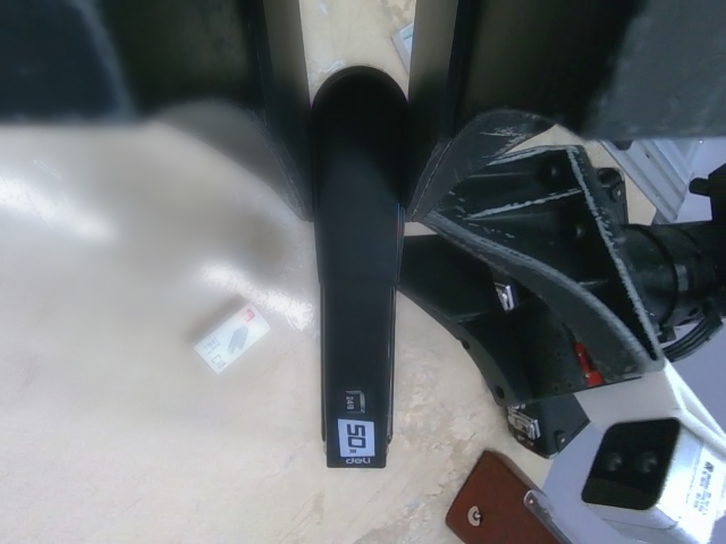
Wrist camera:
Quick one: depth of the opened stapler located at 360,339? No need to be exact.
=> Approximately 148 millimeters
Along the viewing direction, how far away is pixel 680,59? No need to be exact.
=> Approximately 30 millimeters
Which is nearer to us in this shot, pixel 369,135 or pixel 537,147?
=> Pixel 369,135
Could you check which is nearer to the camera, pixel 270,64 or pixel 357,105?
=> Pixel 270,64
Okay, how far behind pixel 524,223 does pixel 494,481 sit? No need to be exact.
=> Approximately 337 millimeters
